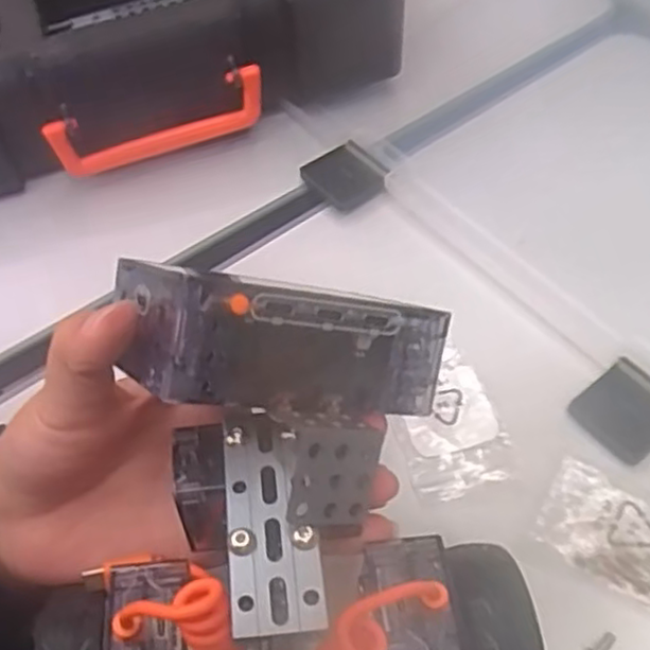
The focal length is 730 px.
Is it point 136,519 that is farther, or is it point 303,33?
point 303,33

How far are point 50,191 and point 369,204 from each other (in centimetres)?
18.2

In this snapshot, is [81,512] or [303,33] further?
[303,33]

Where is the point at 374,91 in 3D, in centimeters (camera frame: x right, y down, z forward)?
(2.8, -13.8, 44.3)

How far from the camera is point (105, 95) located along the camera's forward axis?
382 millimetres

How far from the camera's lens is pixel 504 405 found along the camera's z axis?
342 mm

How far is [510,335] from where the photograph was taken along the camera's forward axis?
1.201ft

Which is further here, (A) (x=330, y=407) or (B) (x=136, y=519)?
(B) (x=136, y=519)

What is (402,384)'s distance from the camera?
0.220m

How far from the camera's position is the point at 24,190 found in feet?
1.355

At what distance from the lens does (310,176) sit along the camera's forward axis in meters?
0.419

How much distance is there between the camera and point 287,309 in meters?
0.192

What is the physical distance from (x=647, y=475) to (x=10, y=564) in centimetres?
26.1

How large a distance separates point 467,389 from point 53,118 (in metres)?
0.252

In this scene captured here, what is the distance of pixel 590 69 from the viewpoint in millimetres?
480

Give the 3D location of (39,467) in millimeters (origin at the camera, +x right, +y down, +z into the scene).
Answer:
(-92, 46, 228)

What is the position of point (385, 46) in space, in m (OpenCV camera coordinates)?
(0.033, -0.159, 0.429)

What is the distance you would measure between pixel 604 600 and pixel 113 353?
0.220 m

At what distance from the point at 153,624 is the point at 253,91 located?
0.953 feet

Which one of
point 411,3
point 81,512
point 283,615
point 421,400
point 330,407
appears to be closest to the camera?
point 283,615

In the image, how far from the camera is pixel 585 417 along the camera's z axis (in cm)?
34.3

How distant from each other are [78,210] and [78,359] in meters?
0.242

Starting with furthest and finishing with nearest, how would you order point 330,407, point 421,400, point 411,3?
point 411,3 > point 421,400 > point 330,407
